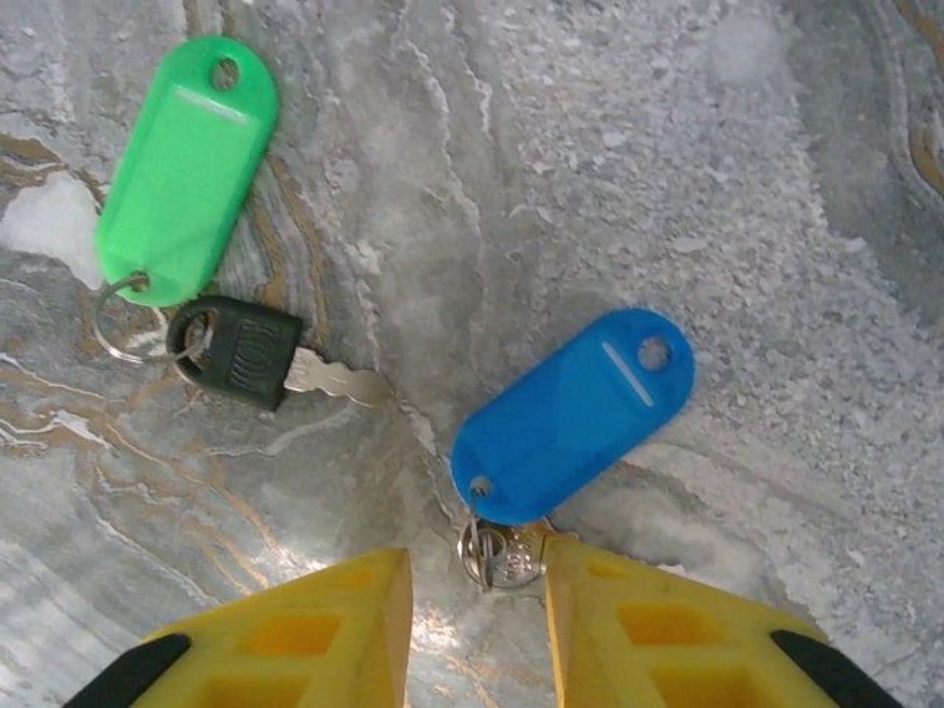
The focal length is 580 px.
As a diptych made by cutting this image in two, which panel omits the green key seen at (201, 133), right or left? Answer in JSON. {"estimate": "right"}
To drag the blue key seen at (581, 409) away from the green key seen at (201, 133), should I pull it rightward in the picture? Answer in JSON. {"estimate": "yes"}
